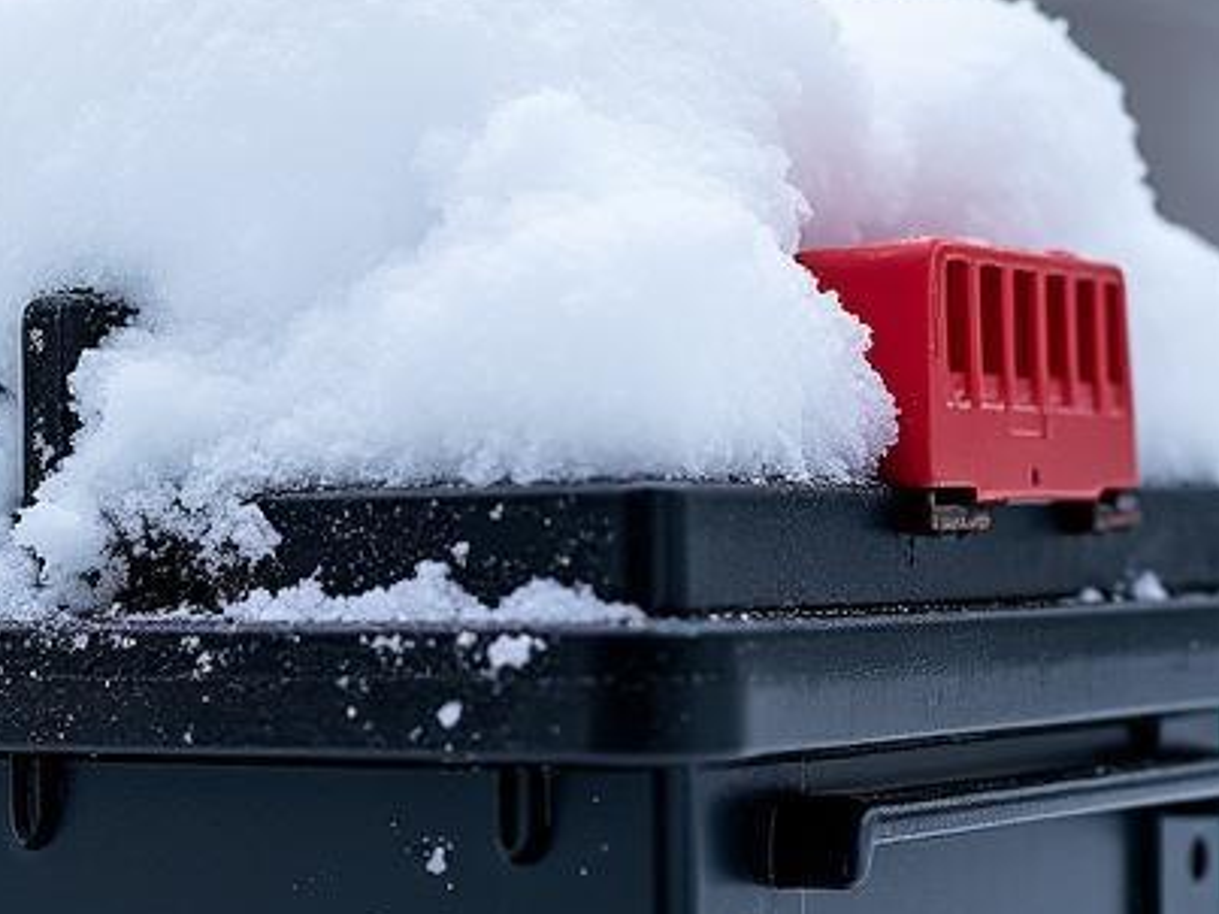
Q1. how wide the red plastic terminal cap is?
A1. Approximately 53 millimetres.

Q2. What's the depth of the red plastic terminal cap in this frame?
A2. About 646 millimetres.

